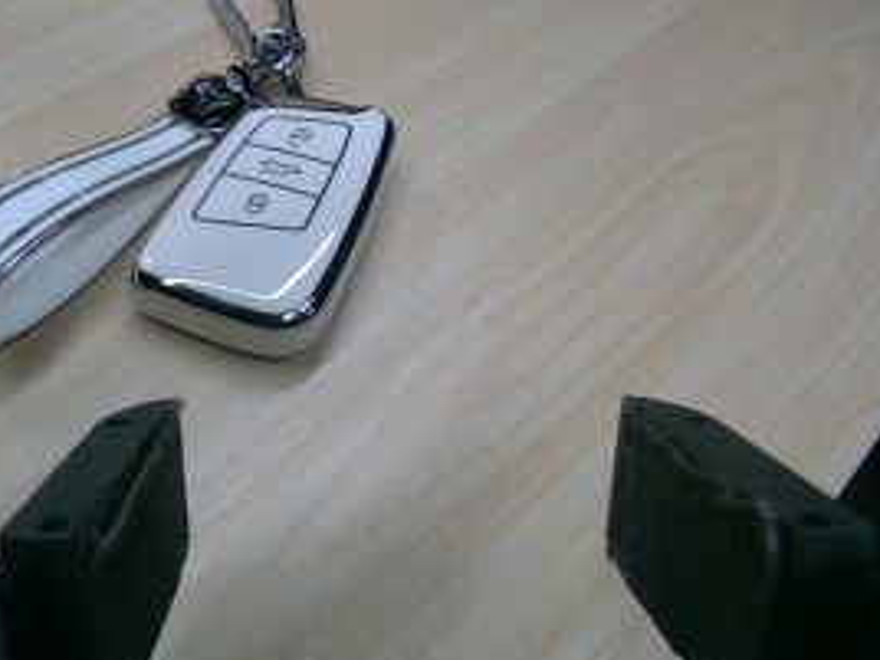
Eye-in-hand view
(1) If the robot finishes with the fob at x=251, y=251 and moves on to the white strap at x=27, y=241, is its sideways motion in the image to the right or left?
Solution: left
(2) If I flick the fob at x=251, y=251 sideways toward whichever left-or-right border of the image is farthest, does it go left or right?
Solution: right
